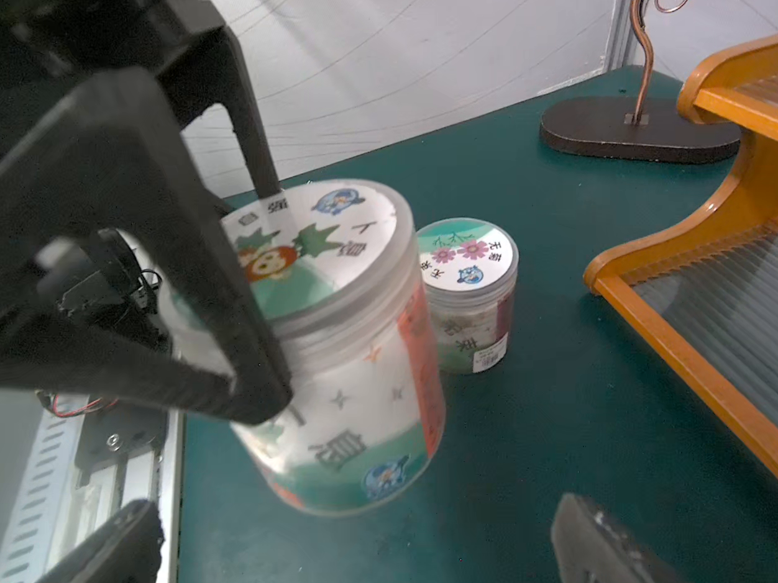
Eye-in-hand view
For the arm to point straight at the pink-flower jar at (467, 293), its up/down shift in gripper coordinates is 4 cm down.
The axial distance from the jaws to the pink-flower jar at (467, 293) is 20 cm.
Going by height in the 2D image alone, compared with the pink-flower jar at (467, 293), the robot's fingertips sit lower.
